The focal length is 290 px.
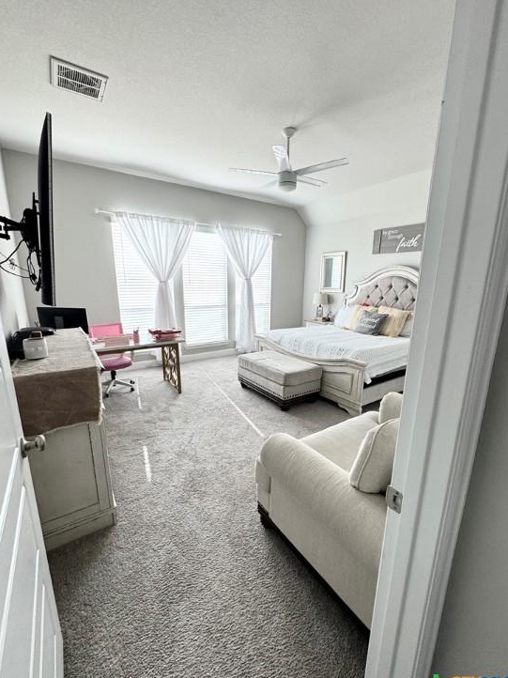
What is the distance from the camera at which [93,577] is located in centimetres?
141

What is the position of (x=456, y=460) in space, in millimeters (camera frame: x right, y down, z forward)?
(418, 252, 578)

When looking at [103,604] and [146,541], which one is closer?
[103,604]

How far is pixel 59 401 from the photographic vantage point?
145 centimetres

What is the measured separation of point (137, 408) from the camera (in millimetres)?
3273

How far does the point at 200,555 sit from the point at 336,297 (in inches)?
187

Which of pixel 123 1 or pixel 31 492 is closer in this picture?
pixel 31 492

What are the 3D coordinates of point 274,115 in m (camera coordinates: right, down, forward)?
(0.18, -1.94, 2.58)

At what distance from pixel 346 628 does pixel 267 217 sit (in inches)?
215

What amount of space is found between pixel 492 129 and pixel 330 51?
2042 mm

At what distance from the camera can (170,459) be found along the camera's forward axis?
2.34 meters

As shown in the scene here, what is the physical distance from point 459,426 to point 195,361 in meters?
4.75

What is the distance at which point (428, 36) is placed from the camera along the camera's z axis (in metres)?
1.74

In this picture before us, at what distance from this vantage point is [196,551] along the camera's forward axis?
5.06 ft

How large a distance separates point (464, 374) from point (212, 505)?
5.91ft

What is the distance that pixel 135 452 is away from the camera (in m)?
2.44

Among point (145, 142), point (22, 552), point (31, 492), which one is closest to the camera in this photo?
point (22, 552)

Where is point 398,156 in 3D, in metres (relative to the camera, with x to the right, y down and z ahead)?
(1.65, -2.08, 3.32)

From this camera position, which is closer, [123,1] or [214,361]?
[123,1]

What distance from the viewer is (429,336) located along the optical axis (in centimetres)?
59

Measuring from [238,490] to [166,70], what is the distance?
117 inches

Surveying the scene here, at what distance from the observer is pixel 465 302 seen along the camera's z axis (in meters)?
0.53

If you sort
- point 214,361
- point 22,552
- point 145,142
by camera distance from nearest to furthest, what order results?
point 22,552 → point 145,142 → point 214,361
